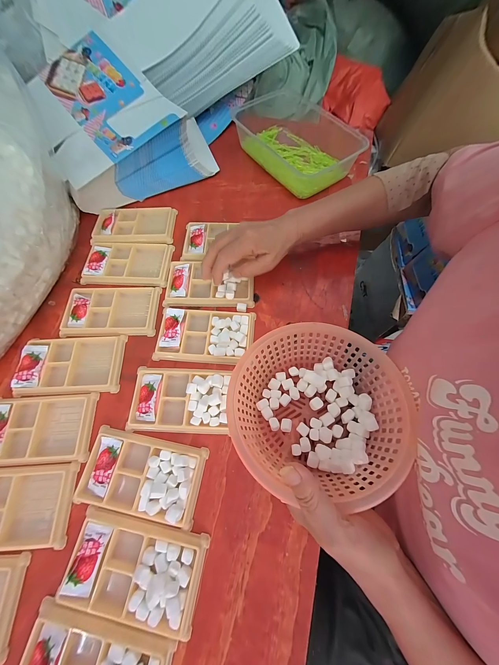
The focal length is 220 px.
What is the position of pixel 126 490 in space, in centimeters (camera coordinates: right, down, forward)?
(-14.1, 18.1, 25.6)

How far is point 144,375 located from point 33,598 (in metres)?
0.236

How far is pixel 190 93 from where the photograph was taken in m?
0.451

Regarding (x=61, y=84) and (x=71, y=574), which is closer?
(x=71, y=574)

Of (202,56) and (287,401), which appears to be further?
(202,56)

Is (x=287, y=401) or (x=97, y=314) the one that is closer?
(x=287, y=401)

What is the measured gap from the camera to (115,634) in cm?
20.5

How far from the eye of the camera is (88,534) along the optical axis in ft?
0.759

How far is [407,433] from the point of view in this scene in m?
0.195

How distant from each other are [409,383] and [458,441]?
0.202ft

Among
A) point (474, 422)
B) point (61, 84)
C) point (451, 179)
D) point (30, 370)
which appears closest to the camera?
point (474, 422)

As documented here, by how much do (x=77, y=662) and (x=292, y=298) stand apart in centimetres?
44.2

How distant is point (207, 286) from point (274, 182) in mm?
257

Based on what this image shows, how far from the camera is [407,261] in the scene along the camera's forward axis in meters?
0.657

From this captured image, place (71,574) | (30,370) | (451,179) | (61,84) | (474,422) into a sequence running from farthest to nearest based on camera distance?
(61,84) > (30,370) > (451,179) > (71,574) > (474,422)

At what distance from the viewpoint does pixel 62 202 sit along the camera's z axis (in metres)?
0.358

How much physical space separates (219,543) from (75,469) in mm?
185

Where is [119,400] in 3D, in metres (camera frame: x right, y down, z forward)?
(-0.171, 0.090, 0.295)

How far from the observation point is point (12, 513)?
9.59 inches

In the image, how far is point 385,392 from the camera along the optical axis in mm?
232

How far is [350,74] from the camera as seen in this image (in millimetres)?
759

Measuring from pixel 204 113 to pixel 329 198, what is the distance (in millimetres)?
389

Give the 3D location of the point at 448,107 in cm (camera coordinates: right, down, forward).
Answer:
(51.7, -58.5, 58.1)
